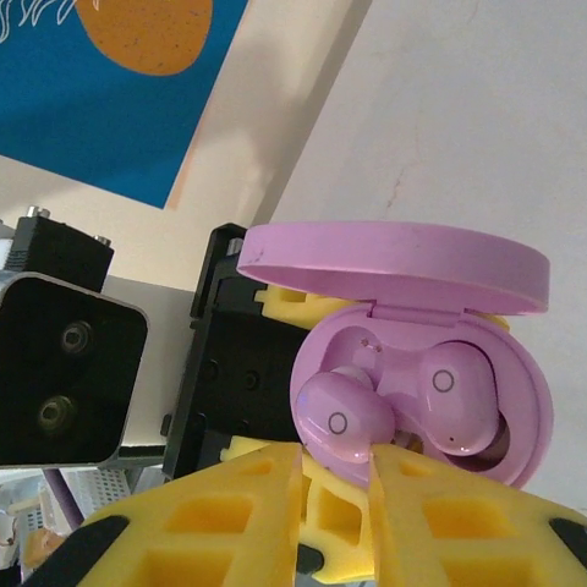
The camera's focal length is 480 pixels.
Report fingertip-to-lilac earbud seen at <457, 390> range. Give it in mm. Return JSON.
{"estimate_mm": 28}
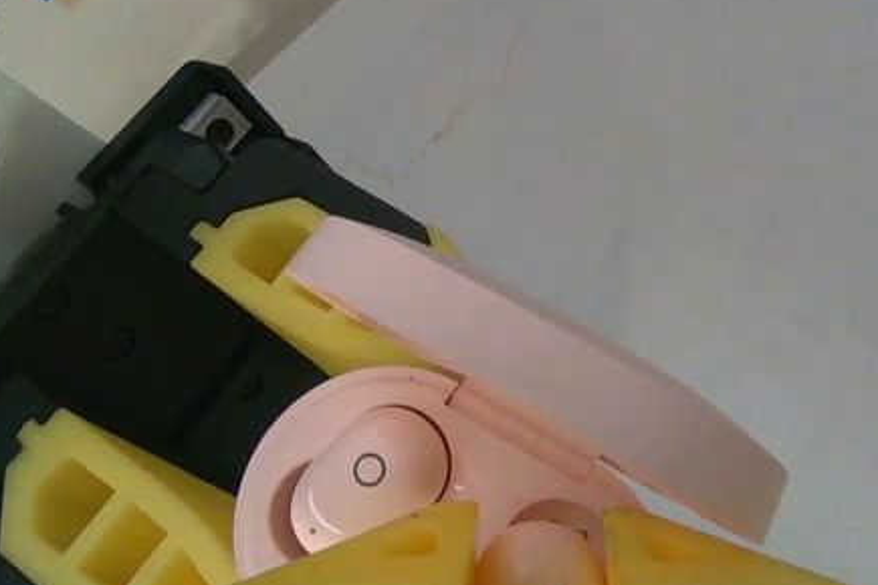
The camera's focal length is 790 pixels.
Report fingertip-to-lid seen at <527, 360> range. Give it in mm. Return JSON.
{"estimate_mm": 28}
